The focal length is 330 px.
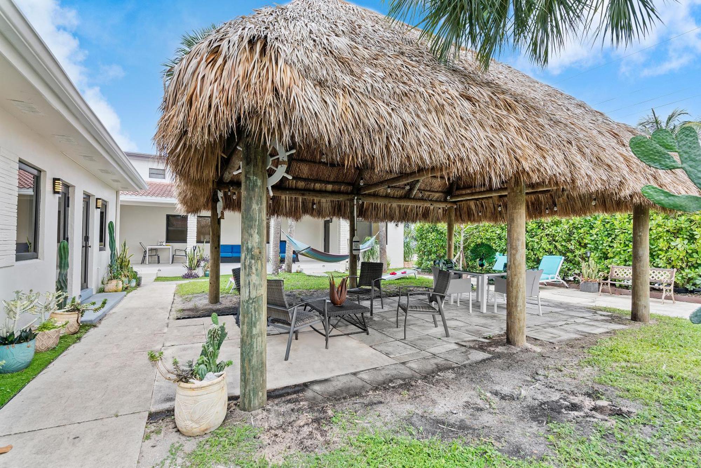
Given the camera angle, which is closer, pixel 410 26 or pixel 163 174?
pixel 410 26

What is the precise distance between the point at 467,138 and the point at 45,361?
4.34m

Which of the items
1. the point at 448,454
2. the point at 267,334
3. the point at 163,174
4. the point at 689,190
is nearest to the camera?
the point at 448,454

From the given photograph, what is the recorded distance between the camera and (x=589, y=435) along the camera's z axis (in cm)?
195

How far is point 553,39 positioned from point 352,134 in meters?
2.46

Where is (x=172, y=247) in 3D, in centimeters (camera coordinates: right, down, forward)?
(-668, 51, 1224)

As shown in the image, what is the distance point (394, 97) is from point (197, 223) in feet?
39.2

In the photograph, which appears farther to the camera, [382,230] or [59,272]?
[382,230]

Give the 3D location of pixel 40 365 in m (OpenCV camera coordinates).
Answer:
(-2.72, 1.15, 2.85)

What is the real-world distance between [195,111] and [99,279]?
20.0 ft

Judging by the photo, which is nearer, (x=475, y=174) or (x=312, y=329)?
(x=475, y=174)

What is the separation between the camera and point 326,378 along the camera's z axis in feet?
8.79

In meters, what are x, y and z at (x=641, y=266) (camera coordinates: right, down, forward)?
(4.30, 0.49, 4.81)

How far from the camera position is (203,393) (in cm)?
190

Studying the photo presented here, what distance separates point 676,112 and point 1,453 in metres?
21.8

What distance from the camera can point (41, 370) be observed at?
2.75m

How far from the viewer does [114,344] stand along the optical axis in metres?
3.46

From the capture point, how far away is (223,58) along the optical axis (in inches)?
84.0

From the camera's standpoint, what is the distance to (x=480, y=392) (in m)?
2.47

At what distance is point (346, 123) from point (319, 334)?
8.46 ft

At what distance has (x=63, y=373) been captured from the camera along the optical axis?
106 inches

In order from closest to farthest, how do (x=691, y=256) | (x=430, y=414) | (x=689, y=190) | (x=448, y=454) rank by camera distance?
(x=448, y=454), (x=430, y=414), (x=689, y=190), (x=691, y=256)

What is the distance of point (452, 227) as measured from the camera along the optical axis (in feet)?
24.1
